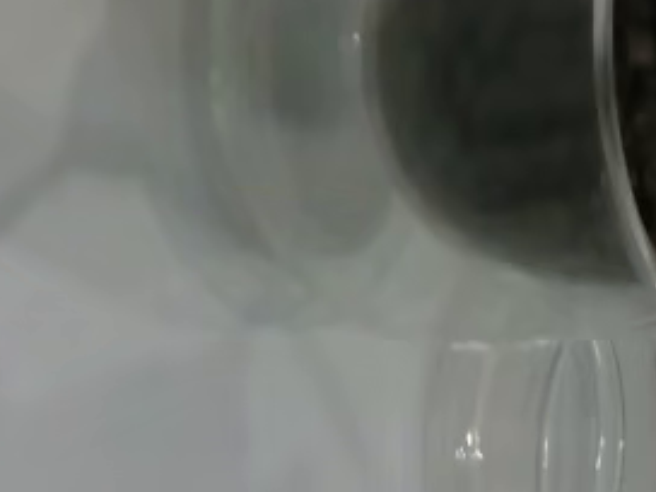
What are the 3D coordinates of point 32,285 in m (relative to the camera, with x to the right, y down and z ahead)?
(-0.045, 0.006, 0.225)

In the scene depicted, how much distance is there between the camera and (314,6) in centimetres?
26.6

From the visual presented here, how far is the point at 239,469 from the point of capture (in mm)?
266

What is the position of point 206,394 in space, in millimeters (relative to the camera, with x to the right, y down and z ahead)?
(-21, 26, 259)

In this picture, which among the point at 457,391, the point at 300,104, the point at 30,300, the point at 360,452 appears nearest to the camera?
the point at 30,300

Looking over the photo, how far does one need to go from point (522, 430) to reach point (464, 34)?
15.2 cm

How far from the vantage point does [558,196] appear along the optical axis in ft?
0.734

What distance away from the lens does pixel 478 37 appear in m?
0.226

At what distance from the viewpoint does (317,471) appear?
0.938ft

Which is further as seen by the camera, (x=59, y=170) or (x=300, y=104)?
(x=300, y=104)

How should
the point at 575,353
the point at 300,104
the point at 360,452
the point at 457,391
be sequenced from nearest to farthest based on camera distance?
the point at 300,104
the point at 360,452
the point at 457,391
the point at 575,353

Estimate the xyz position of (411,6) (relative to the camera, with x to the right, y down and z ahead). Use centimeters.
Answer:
(1.3, -3.8, 23.8)

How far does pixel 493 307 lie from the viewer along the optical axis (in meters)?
0.346

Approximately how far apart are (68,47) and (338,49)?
0.050 m

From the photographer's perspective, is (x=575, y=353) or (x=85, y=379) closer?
(x=85, y=379)

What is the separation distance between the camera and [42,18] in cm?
22.9

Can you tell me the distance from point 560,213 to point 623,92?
0.068 feet

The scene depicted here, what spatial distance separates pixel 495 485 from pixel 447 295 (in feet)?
0.165

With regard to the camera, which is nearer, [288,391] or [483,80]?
[483,80]

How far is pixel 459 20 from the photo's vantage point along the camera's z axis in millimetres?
229

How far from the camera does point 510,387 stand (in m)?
0.352

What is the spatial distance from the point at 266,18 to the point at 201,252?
4.4cm
